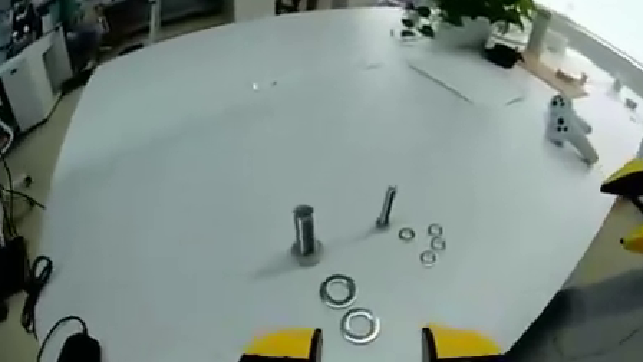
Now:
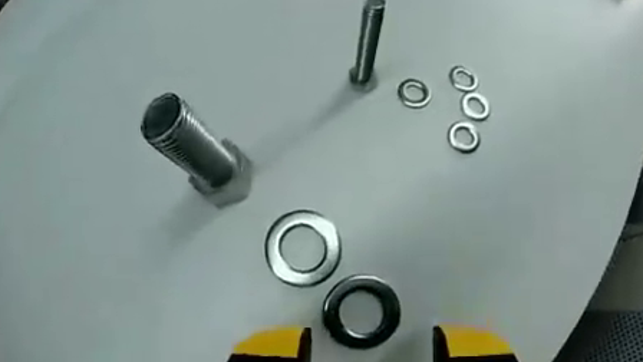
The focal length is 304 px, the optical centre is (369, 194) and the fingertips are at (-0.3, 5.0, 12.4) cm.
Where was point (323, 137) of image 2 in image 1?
[359, 246]
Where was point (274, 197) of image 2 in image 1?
[331, 267]
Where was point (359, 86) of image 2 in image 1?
[380, 227]
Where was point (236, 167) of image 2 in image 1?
[317, 247]
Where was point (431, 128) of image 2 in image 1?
[412, 252]
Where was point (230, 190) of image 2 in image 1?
[311, 257]
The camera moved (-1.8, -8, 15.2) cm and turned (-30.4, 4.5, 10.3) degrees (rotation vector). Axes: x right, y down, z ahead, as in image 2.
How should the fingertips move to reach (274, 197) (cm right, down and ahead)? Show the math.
Same point in image 1: (331, 267)
Lens distortion: small
With the camera's turn undone = (331, 267) rotated by (30.4, -4.5, -10.3) degrees = (305, 111)
Parallax in y = 111 - 197 = -86 px
Pixels from centre = 111 - 194 = -83 px
Depth = (focal length · move down - pixels from centre · move ahead) / parallax = (304 · (-8) - (-83) · 15.2) / (-86) = (-2432 - (-1261.6)) / (-86) = -1170.4 / (-86) = 13.6 cm
Right of the camera ≈ -4.4 cm
Down from the camera ≈ 0.2 cm
From the fingertips = (right, down, depth) - fingertips = (-4.4, 0.2, 13.6) - (-0.3, 5.0, 12.4) = (-4.1, -4.8, 1.2) cm
If I closed now, would that point be between the fingertips? no
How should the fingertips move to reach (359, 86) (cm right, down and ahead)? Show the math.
Same point in image 1: (380, 227)
Lens distortion: too large to triangulate
Estimated depth ≈ 16.4 cm
Right of the camera ≈ -0.6 cm
Down from the camera ≈ -6.0 cm
From the fingertips = (right, down, depth) - fingertips = (-0.6, -6.0, 16.4) - (-0.3, 5.0, 12.4) = (-0.3, -11.0, 4.0) cm
If I closed now, would that point be between the fingertips? no
